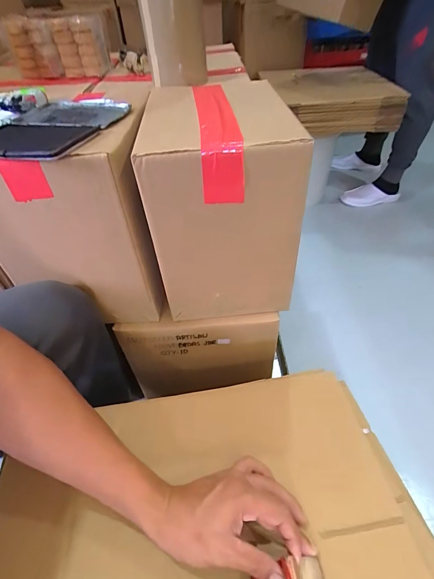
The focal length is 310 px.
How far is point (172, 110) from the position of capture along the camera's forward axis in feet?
1.587

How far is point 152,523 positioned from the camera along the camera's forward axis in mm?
304

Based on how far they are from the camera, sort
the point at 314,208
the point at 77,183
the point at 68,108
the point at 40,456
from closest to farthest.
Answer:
1. the point at 40,456
2. the point at 77,183
3. the point at 68,108
4. the point at 314,208

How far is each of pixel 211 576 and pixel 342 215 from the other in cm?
129.5

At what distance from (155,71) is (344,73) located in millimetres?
1126

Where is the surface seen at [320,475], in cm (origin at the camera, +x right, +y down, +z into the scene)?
(13.0, 23.3, 39.0)

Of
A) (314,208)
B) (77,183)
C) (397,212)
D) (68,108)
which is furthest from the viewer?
(314,208)

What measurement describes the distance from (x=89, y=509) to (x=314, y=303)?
96.7cm

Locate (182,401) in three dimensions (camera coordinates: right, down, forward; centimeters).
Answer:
(-5.1, 16.6, 46.2)

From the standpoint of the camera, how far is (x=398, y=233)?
1239 mm

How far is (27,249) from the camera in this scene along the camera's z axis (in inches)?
16.11

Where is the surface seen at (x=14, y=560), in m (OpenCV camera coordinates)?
(-0.222, 0.296, 0.339)

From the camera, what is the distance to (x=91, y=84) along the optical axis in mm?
599

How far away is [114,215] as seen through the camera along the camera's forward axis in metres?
0.375

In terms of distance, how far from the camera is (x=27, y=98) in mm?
443

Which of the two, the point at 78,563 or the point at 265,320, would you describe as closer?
the point at 78,563

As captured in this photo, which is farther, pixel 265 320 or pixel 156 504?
pixel 265 320

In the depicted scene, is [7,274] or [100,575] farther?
[7,274]

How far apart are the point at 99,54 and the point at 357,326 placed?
3.406 ft

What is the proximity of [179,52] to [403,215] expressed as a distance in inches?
46.26

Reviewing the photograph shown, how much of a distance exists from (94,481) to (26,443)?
7.7cm

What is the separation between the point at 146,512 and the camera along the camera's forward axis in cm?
30.5

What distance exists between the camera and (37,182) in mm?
348
